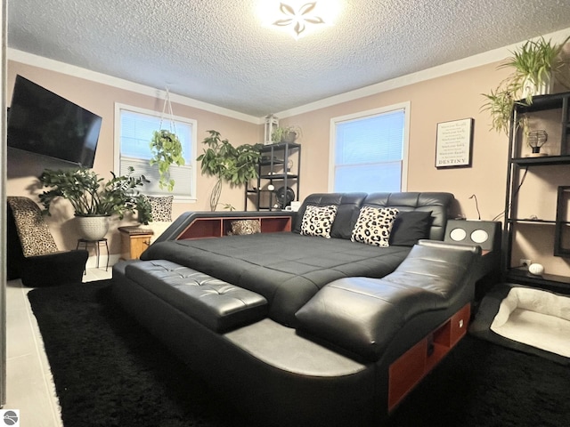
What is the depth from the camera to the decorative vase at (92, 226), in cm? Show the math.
Edges: (74, 219), (110, 219)
Physical span across the view: about 38.7 cm
Span in the image = 110 - 74 = 36 px
Focal length: about 290 px
Depth = focal length * physical span / span in the image = 290 * 38.7 / 36 = 311.8 cm
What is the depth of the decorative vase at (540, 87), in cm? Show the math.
Edges: (522, 90), (552, 85)
Physical span across the view: about 25.0 cm
Span in the image = sqrt((552 - 522)^2 + (90 - 85)^2) = 30 px
Depth = focal length * physical span / span in the image = 290 * 25.0 / 30 = 241.7 cm
